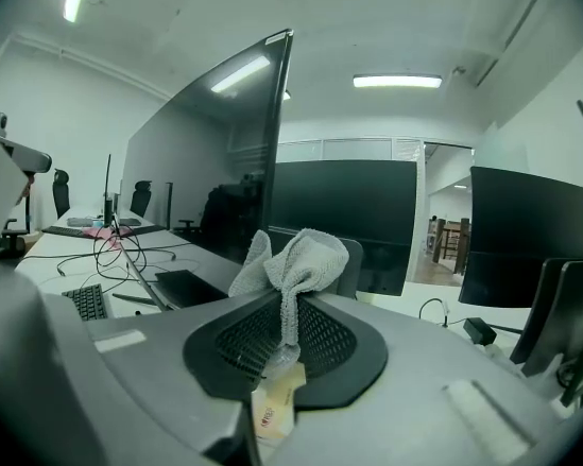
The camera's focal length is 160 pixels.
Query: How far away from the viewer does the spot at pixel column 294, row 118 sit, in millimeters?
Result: Looks like 2660 mm.
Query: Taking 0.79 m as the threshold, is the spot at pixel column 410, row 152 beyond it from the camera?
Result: Yep
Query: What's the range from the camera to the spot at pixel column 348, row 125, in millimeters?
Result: Close to 2258 mm.
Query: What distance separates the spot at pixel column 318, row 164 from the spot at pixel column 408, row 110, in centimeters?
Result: About 283.1 cm apart.
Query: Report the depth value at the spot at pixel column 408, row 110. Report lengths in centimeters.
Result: Estimated at 179.1 cm.
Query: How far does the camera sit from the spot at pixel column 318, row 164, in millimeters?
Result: 471 mm or so.
